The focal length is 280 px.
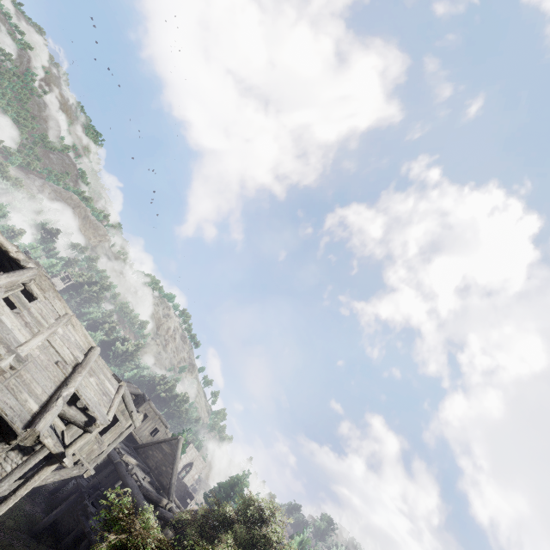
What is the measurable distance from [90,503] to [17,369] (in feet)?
47.2

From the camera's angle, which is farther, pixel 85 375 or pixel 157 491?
pixel 157 491

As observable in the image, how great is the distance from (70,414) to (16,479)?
413 cm

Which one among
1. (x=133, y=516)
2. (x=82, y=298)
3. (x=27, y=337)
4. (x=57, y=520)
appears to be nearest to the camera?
(x=133, y=516)

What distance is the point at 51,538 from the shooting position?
17500mm

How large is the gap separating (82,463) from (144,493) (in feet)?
19.1

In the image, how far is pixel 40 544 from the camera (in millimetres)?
16000

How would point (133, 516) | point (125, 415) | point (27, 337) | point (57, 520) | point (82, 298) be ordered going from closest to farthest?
point (133, 516) → point (27, 337) → point (125, 415) → point (57, 520) → point (82, 298)

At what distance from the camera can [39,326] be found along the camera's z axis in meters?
11.1

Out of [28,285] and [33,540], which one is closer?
[28,285]

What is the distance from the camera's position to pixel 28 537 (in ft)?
53.2

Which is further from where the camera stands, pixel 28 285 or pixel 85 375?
pixel 28 285

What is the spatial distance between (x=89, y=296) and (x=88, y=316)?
634 centimetres

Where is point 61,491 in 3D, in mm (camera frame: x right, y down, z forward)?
(-18771, 18998, 24172)

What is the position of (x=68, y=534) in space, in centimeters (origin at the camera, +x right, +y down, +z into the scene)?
(-1367, 1719, 1819)

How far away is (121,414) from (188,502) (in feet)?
135

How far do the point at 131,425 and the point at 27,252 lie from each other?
38.1m

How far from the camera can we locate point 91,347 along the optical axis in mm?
13609

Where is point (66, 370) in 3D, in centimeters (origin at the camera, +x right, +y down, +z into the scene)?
(-848, 390, 1119)

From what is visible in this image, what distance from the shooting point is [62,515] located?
19891 mm

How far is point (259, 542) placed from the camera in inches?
506

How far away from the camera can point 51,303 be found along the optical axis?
12.5 m

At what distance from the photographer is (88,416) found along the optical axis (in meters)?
11.7
